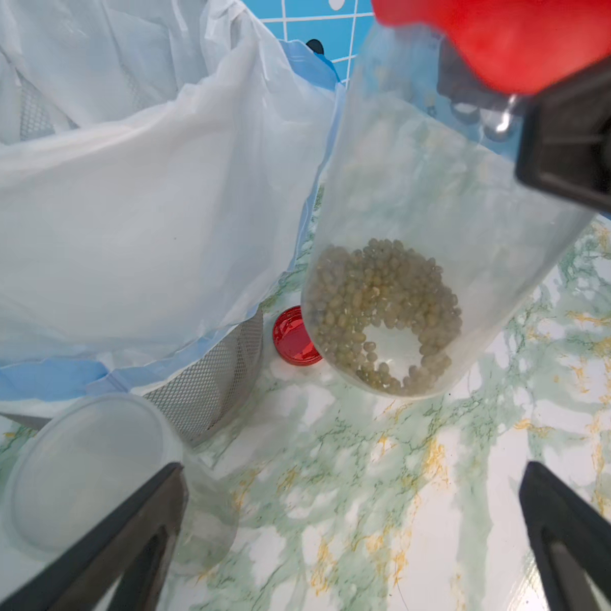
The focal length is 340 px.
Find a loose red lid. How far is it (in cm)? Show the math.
Position in the image: (294, 338)
Endpoints: (282, 313), (304, 366)
Apparent size = √((304 - 282)² + (366 - 313)²) = 57 px
True size ≈ 6.1 cm
Depth = focal length · true size / apparent size = 340 · 6.1 / 57 = 36.4 cm
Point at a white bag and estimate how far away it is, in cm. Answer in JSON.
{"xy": [0, 211], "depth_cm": 9.1}
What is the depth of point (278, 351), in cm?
35.9
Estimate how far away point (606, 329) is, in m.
0.430
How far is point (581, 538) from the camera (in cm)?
7.0
